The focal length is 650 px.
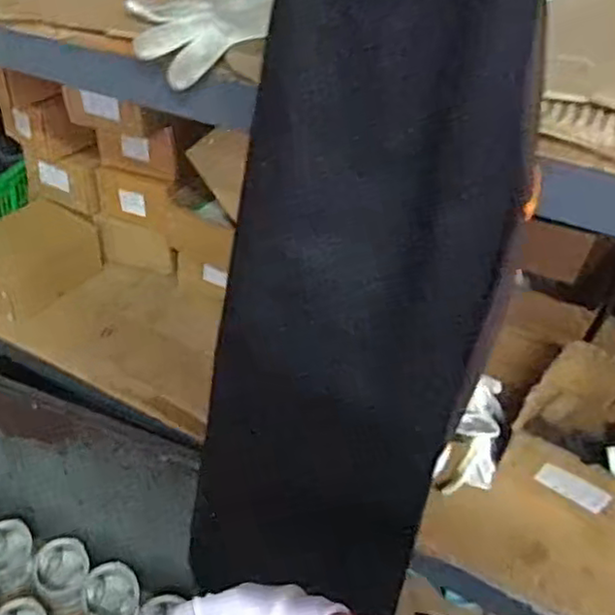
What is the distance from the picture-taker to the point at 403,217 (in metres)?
0.458

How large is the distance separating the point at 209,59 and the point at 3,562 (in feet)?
3.291

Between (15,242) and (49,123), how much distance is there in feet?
0.673

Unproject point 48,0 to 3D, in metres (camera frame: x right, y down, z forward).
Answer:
(-0.256, -0.303, 0.601)

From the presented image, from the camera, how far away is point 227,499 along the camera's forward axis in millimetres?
677

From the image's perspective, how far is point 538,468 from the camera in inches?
35.74

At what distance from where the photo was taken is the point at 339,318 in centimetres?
51.7

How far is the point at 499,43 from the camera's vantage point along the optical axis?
39.5 centimetres

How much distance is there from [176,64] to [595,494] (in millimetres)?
690

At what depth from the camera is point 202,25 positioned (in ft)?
1.765

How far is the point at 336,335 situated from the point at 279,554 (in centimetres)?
23.7

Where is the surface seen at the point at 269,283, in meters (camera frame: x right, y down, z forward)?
(-0.035, -0.019, 0.513)

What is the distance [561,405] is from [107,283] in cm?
70.7

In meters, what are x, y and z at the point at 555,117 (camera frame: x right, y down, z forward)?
(0.153, -0.125, 0.483)

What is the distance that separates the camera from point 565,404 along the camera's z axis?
1.035m

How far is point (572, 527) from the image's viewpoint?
884 mm

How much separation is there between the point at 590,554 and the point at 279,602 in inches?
21.93

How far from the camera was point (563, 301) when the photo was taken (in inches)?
42.63
